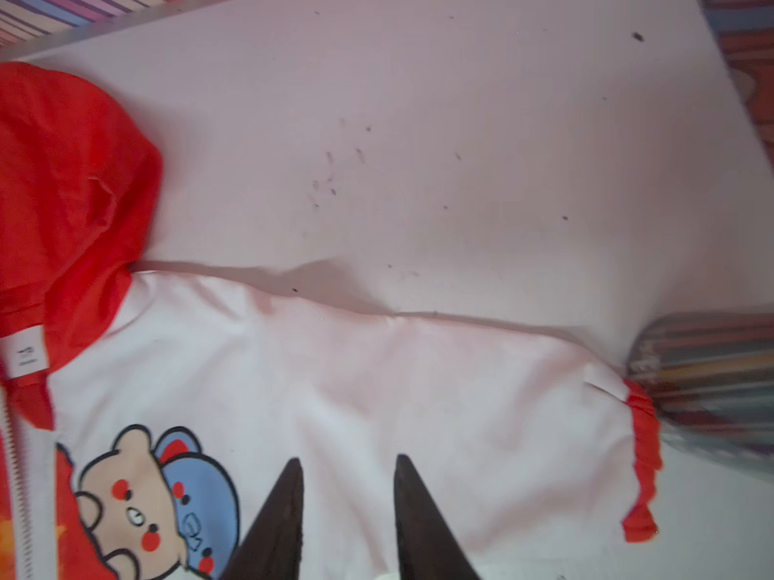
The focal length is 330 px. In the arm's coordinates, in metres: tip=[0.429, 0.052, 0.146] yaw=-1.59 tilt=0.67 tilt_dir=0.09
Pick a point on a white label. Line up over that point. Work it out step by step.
White label: pixel (20, 349)
Going straight down, the gripper lands at: (370, 410)
Error right in the image ≈ -0.261 m
Error up in the image ≈ 0.035 m
Image right, in the arm's axes = (cos(yaw), sin(yaw)) = (cos(-1.59), sin(-1.59)) = (-0.019, -1.000)
Image up, in the arm's axes = (-sin(yaw), cos(yaw)) = (1.000, -0.019)
Move = error right × image right + error up × image up = -0.261 × (-0.019, -1.000) + 0.035 × (1.000, -0.019) = (0.040, 0.260) m
Target = tip + move = (0.429, 0.052) + (0.040, 0.260) = (0.469, 0.312) m
Length of the move = √(0.040² + 0.260²) = 0.263 m
Already lined up (within 0.02 m)? 0.263 ≥ 0.02, so no
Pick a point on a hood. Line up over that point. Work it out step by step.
Hood: pixel (33, 166)
Going straight down, the gripper lands at: (370, 410)
Error right in the image ≈ -0.273 m
Error up in the image ≈ 0.171 m
Image right, in the arm's axes = (cos(yaw), sin(yaw)) = (cos(-1.59), sin(-1.59)) = (-0.019, -1.000)
Image up, in the arm's axes = (-sin(yaw), cos(yaw)) = (1.000, -0.019)
Move = error right × image right + error up × image up = -0.273 × (-0.019, -1.000) + 0.171 × (1.000, -0.019) = (0.176, 0.270) m
Target = tip + move = (0.429, 0.052) + (0.176, 0.270) = (0.605, 0.322) m
Length of the move = √(0.176² + 0.270²) = 0.322 m
Already lined up (within 0.02 m)? 0.322 ≥ 0.02, so no
